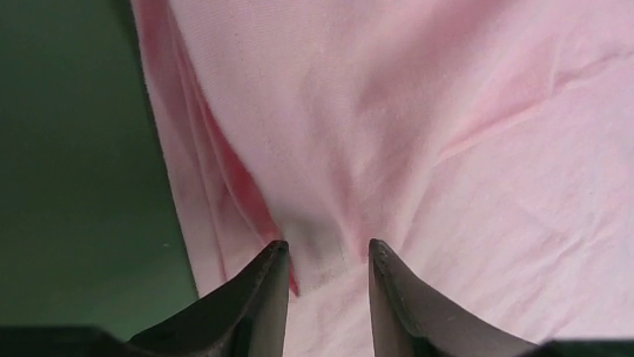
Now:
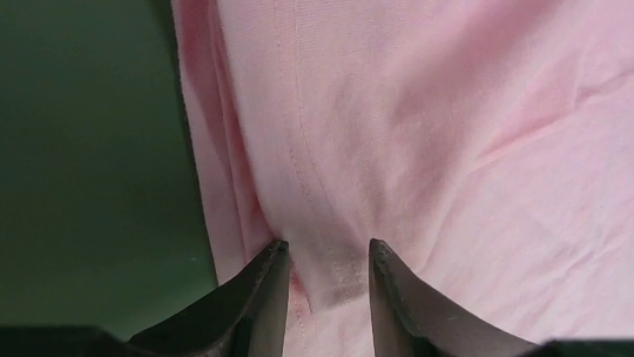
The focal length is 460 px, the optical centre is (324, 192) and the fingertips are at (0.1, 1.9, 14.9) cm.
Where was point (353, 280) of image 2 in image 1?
[326, 265]
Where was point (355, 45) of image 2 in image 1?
[316, 34]
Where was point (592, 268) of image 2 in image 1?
[584, 256]
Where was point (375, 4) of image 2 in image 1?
out of view
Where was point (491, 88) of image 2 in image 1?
[455, 73]
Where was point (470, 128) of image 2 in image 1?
[435, 113]
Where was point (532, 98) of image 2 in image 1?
[508, 83]
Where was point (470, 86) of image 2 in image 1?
[434, 71]
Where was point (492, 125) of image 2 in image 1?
[459, 110]
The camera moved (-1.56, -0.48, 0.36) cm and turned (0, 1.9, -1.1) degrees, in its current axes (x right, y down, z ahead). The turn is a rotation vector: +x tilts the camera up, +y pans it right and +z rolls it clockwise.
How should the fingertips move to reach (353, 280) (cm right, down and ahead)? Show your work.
Same point in image 1: (326, 265)
Lens distortion: small
With the camera's turn undone = (326, 265) rotated by (0, -1.9, 1.1) degrees = (309, 265)
Shift in x = 309 − 353 = -44 px
Pixels from centre = 309 − 324 = -15 px
Depth = (focal length × move right − pixels from centre × move ahead) / shift = (460 × (-1.56) − (-15) × 0.36) / (-44) = (-717.6 − (-5.4)) / (-44) = -712.2 / (-44) = 16.2 cm
Right of the camera = (x − centre x) × depth / focal length = (353 − 324) × 16.2 / 460 = 1.0 cm
Down from the camera = (y − centre y) × depth / focal length = (280 − 192) × 16.2 / 460 = 3.1 cm
Offset = (right, down, depth) − fingertips = (1.0, 3.1, 16.2) − (0.1, 1.9, 14.9) = (0.9, 1.2, 1.3) cm
Between the fingers? maybe
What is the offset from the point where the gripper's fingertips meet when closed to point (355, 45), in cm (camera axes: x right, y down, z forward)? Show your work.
Same point in image 1: (316, 34)
Lens distortion: small
With the camera's turn undone = (316, 34) rotated by (0, -1.9, 1.1) degrees = (304, 34)
Shift in x = 304 − 355 = -51 px
Pixels from centre = 304 − 324 = -20 px
Depth = (focal length × move right − pixels from centre × move ahead) / shift = (460 × (-1.56) − (-20) × 0.36) / (-51) = (-717.6 − (-7.2)) / (-51) = -710.4 / (-51) = 13.9 cm
Right of the camera = (x − centre x) × depth / focal length = (355 − 324) × 13.9 / 460 = 0.9 cm
Down from the camera = (y − centre y) × depth / focal length = (45 − 192) × 13.9 / 460 = -4.4 cm
Offset = (right, down, depth) − fingertips = (0.9, -4.4, 13.9) − (0.1, 1.9, 14.9) = (0.8, -6.3, -1.0) cm
Between the fingers? no
